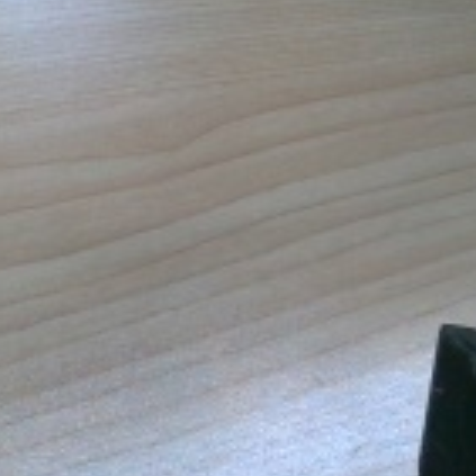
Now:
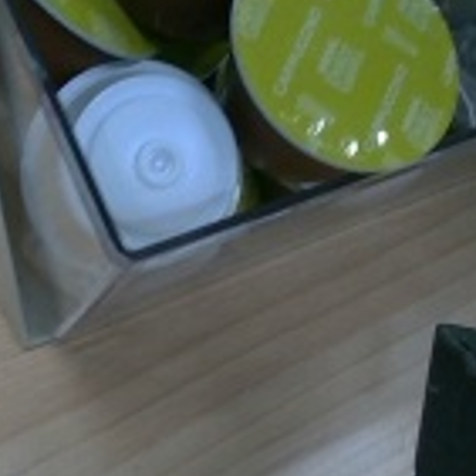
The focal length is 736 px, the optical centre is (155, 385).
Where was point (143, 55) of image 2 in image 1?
out of view
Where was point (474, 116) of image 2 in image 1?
out of view
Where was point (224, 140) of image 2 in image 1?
out of view
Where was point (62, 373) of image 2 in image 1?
out of view
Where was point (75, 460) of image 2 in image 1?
out of view
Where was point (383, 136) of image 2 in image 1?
out of view
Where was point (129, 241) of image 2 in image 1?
out of view
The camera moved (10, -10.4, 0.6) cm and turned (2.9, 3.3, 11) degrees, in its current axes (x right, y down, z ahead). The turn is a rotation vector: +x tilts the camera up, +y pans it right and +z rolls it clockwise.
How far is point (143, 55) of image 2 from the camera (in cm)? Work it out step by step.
Same point in image 1: out of view, so can't triangulate
Depth by eye ≈ 17.7 cm
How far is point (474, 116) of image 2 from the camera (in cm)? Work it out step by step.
Same point in image 1: out of view, so can't triangulate
Depth by eye ≈ 20.7 cm
